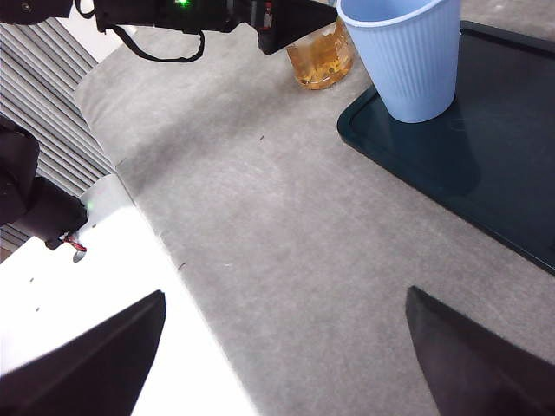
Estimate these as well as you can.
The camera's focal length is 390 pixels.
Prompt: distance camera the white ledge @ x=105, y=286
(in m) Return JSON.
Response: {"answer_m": 0.40}

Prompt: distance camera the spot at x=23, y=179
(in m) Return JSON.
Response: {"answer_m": 0.40}

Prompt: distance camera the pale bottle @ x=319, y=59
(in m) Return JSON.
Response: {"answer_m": 0.39}

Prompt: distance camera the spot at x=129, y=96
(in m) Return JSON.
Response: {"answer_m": 0.61}

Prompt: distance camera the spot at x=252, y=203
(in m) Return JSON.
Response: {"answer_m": 0.37}

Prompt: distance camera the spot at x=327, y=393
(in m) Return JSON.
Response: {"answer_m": 0.25}

